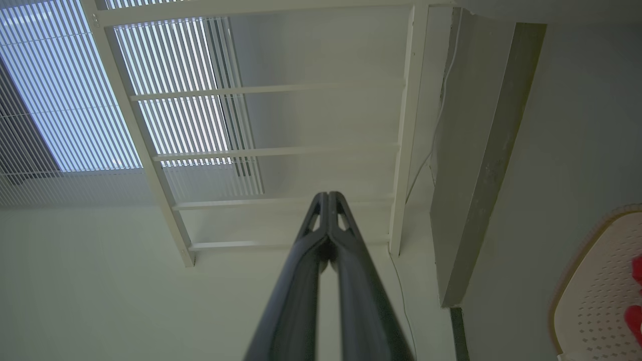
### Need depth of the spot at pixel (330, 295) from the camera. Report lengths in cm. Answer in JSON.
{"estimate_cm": 92.8}

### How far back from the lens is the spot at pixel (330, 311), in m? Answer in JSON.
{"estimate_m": 0.910}

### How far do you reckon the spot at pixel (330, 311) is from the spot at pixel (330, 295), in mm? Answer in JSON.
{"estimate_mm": 55}

